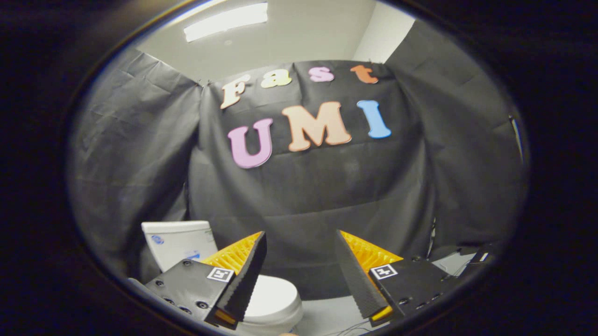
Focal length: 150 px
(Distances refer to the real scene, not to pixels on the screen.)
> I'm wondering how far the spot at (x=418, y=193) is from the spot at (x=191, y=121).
Roughly 1611 millimetres
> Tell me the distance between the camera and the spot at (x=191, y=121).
Roughly 857 millimetres
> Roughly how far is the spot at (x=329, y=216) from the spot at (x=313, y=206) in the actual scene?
Roughly 99 millimetres
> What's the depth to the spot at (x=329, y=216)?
Roughly 733 millimetres
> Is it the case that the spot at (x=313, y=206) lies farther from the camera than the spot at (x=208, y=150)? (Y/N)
N
